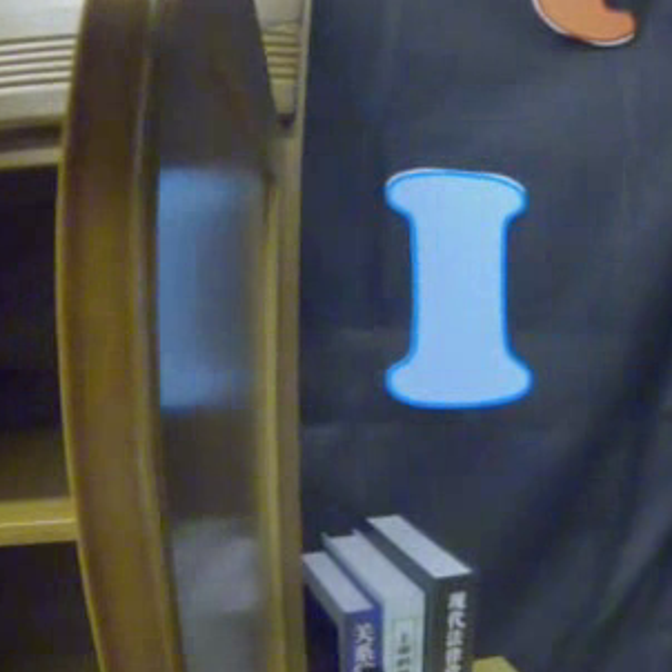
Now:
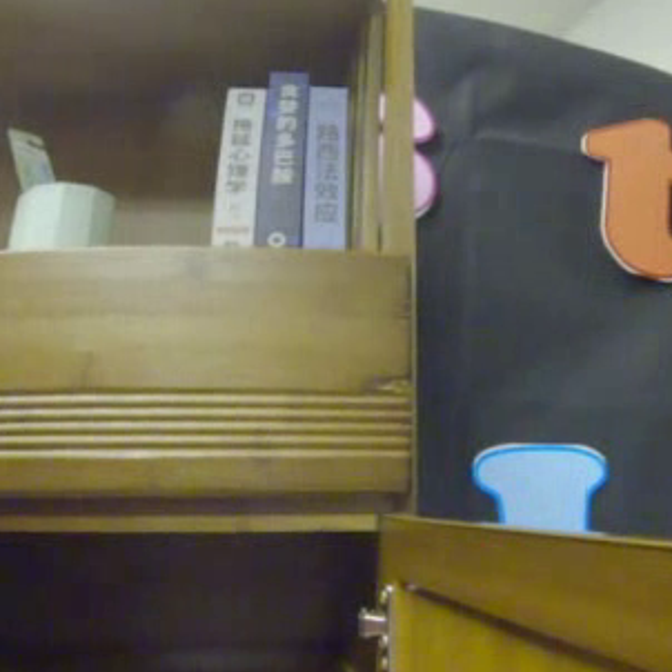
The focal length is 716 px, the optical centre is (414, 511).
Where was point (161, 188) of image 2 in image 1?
out of view
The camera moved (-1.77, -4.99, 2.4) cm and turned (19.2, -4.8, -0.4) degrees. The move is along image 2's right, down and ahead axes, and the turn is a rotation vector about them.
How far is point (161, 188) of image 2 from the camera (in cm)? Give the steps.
In image 1: out of view, so can't triangulate
Estimated depth ≈ 70.1 cm
